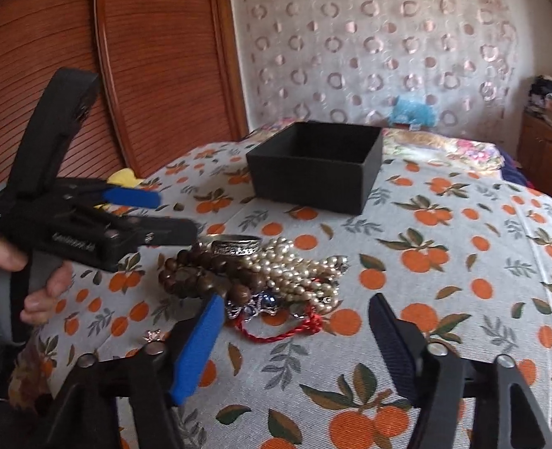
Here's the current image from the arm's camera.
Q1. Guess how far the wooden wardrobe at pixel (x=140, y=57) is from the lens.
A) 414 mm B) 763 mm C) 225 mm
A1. B) 763 mm

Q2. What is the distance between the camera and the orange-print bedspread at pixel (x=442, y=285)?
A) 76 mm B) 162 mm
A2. B) 162 mm

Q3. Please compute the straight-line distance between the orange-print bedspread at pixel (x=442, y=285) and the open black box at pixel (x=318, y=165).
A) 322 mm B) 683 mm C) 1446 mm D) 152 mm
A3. D) 152 mm

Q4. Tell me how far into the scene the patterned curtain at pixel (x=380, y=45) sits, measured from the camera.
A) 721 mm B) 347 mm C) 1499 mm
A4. C) 1499 mm

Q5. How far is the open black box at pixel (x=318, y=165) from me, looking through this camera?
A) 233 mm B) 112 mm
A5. A) 233 mm

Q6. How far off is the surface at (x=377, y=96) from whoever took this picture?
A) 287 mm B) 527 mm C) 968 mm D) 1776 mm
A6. D) 1776 mm

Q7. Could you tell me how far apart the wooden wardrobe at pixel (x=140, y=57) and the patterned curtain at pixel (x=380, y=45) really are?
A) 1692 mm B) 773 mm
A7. A) 1692 mm

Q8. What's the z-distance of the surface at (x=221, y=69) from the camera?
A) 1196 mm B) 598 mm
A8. A) 1196 mm

